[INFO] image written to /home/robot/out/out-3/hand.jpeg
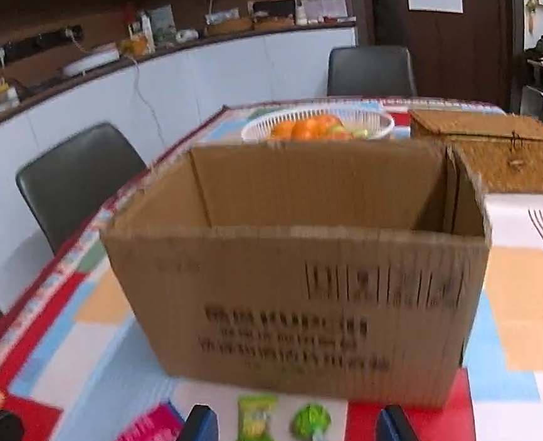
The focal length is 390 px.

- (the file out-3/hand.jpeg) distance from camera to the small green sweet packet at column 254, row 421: 24 cm.
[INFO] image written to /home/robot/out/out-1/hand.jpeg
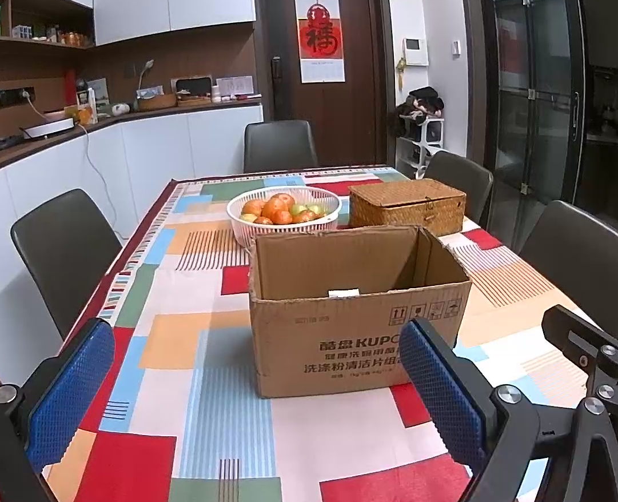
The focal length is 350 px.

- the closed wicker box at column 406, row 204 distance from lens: 72 cm.
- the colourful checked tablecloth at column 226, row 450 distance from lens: 33 cm.
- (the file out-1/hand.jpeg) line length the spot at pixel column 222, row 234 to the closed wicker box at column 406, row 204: 43 cm.
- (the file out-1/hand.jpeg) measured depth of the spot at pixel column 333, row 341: 35 cm.
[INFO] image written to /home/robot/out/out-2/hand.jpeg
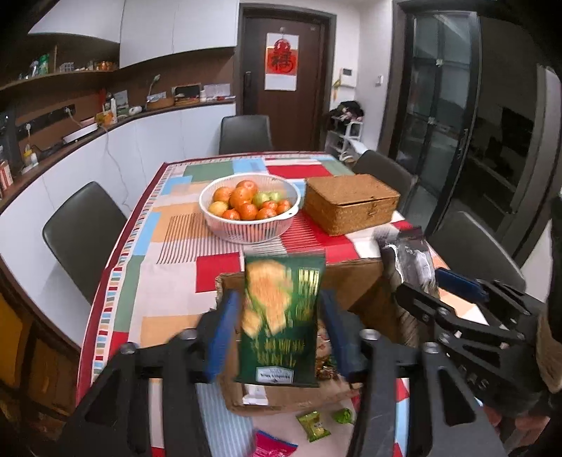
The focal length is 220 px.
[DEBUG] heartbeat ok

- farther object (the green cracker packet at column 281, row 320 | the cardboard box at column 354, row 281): The cardboard box.
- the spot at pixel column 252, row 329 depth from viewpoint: 11 cm.
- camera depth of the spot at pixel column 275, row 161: 96 cm.
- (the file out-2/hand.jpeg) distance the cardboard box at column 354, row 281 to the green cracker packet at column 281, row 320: 19 cm.
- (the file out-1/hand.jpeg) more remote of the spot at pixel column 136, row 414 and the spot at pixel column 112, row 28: The spot at pixel column 112, row 28.
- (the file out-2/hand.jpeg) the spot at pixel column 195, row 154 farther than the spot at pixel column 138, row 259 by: 126 cm.
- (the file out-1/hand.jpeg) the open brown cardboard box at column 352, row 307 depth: 33 cm.
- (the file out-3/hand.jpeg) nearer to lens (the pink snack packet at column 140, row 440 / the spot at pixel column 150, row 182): The pink snack packet at column 140, row 440.
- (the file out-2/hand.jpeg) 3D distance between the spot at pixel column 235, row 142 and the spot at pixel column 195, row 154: 48 cm.
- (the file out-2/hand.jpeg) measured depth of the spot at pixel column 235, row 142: 146 cm.
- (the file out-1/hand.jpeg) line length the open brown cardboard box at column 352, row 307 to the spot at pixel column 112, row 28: 220 cm.
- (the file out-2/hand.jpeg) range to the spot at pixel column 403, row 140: 150 cm.
